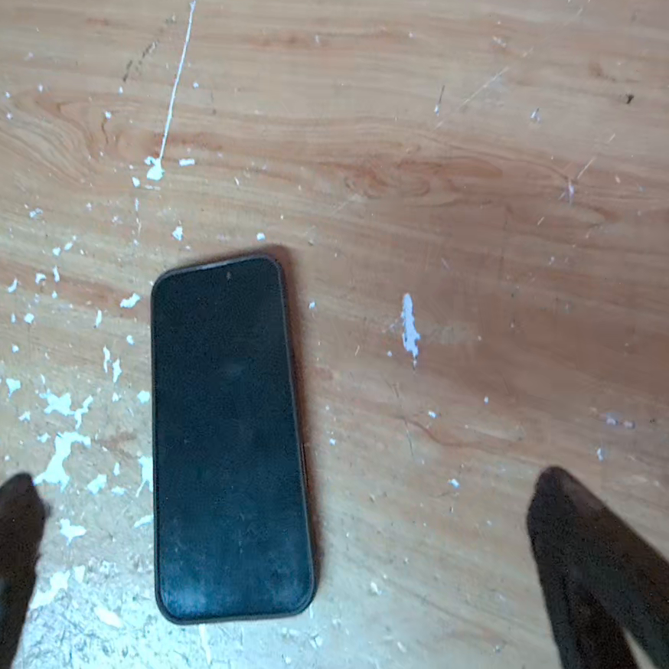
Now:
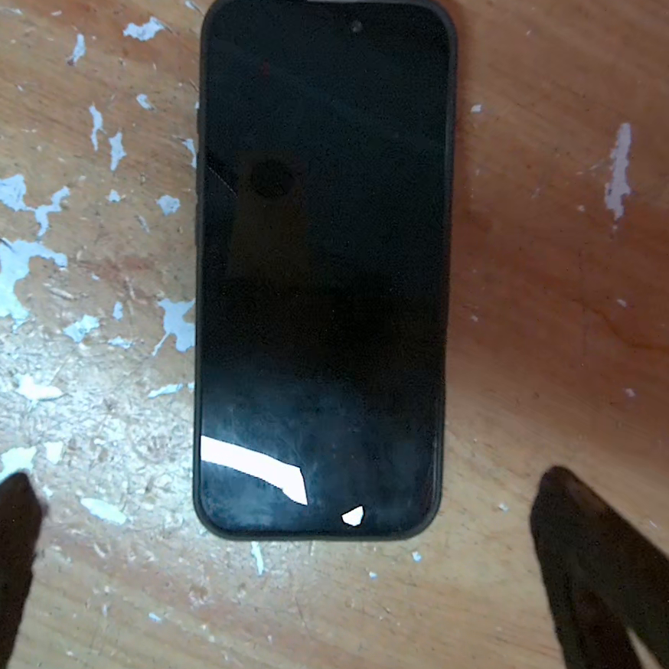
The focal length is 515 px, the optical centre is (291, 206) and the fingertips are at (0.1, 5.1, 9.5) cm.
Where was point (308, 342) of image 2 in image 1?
[219, 470]
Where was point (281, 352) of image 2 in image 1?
[203, 479]
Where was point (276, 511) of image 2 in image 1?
[208, 599]
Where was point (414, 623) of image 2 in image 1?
out of view
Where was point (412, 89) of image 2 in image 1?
[264, 303]
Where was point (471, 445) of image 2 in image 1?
[344, 540]
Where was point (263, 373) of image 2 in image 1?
[192, 496]
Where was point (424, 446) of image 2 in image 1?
[299, 537]
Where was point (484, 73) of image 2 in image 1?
[313, 284]
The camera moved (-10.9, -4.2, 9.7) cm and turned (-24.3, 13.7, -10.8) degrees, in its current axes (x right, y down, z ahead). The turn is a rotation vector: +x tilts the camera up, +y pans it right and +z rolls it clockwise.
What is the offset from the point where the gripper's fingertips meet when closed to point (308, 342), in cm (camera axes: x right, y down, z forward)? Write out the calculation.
Match in image 1: (219, 470)
Lens distortion: small
Without the rotation = (219, 470) rotated by (24.3, -13.7, 10.8) degrees = (74, 213)
Shift in x = 74 − 308 = -234 px
Pixels from centre = 74 − 291 = -217 px
Depth = (focal length × move right − pixels from centre × move ahead) ÷ shift = (515 × (-10.9) − (-217) × 9.7) ÷ (-234) = (-5613.5 − (-2104.9)) ÷ (-234) = -3508.6 ÷ (-234) = 15.0 cm
Right of the camera ≈ 0.5 cm
Down from the camera ≈ 3.7 cm
From the fingertips = (right, down, depth) − fingertips = (0.5, 3.7, 15.0) − (0.1, 5.1, 9.5) = (0.4, -1.4, 5.5) cm
Would closing now pinch that exact spot? no
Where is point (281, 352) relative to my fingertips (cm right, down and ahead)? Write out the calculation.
Match in image 1: (203, 479)
Lens distortion: small
Without the rotation = (203, 479) rotated by (24.3, -13.7, 10.8) degrees = (57, 218)
Shift in x = 57 − 281 = -224 px
Pixels from centre = 57 − 291 = -234 px
Depth = (focal length × move right − pixels from centre × move ahead) ÷ shift = (515 × (-10.9) − (-234) × 9.7) ÷ (-224) = (-5613.5 − (-2269.8)) ÷ (-224) = -3343.7 ÷ (-224) = 14.9 cm
Right of the camera ≈ -0.3 cm
Down from the camera ≈ 4.0 cm
From the fingertips = (right, down, depth) − fingertips = (-0.3, 4.0, 14.9) − (0.1, 5.1, 9.5) = (-0.4, -1.1, 5.4) cm
Would closing now pinch that exact spot? no
